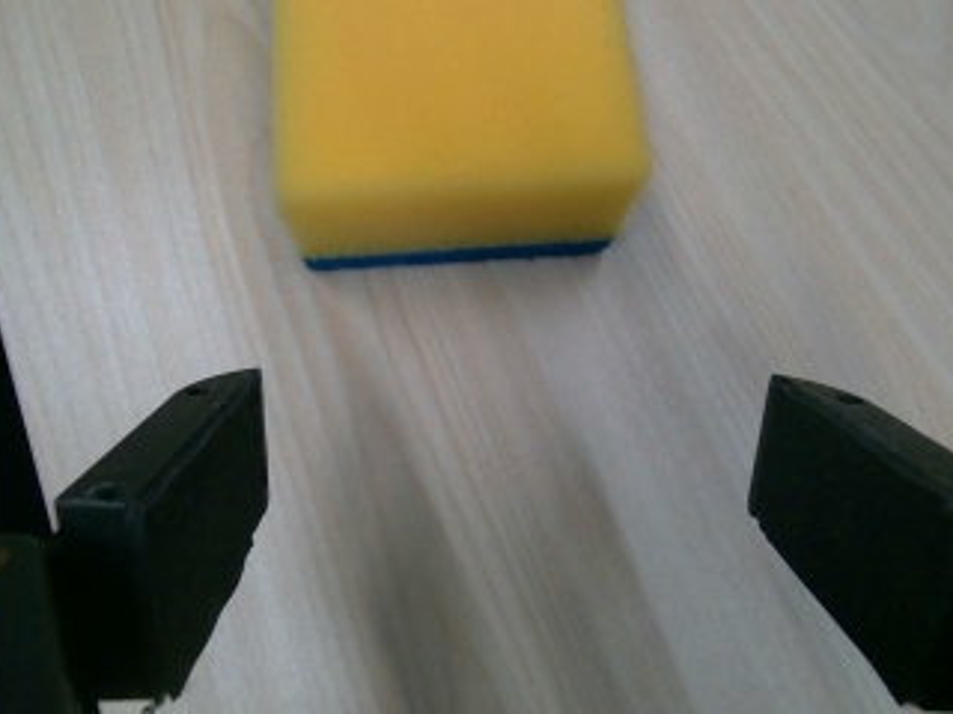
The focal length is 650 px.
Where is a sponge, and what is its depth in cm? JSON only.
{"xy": [457, 120], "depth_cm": 12.0}
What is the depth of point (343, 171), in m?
0.117
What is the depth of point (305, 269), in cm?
14.7
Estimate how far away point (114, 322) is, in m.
0.143
